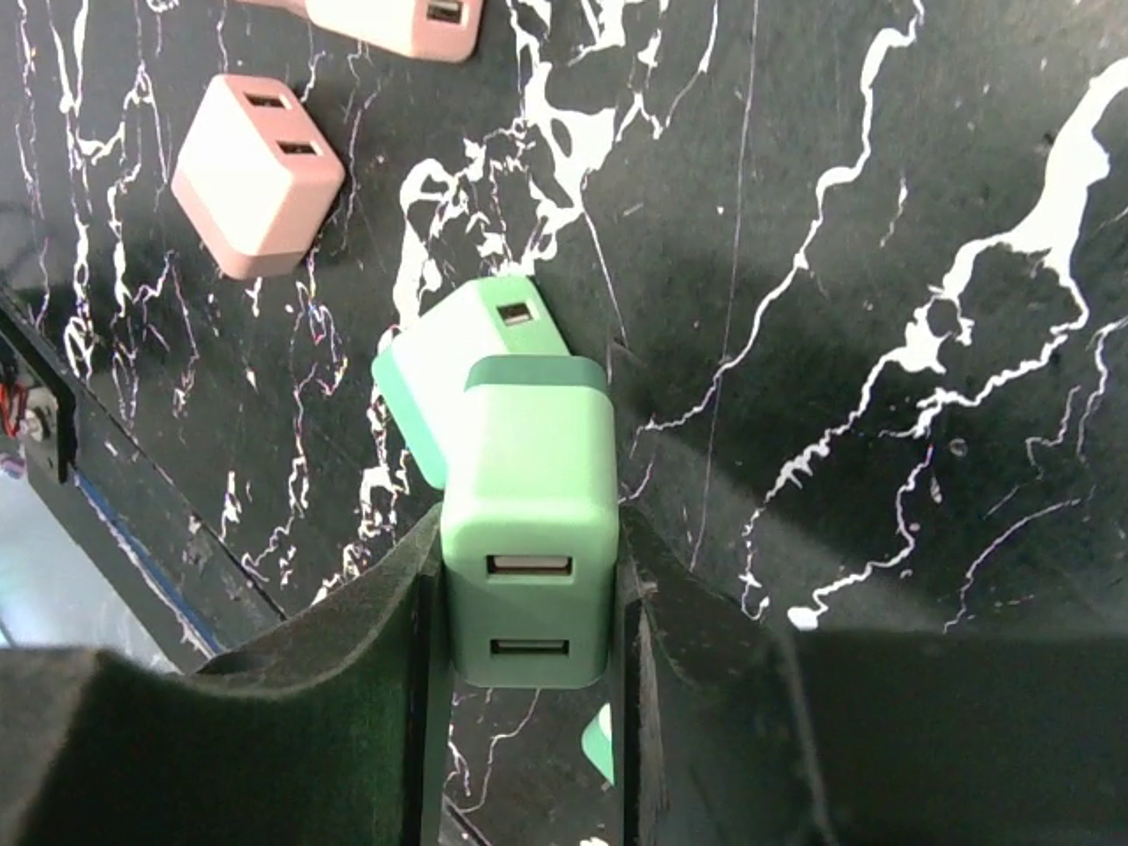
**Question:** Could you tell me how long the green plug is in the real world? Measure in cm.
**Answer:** about 5.8cm

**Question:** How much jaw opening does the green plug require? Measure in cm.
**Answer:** about 2.7cm

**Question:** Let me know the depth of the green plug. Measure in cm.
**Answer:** about 11.8cm

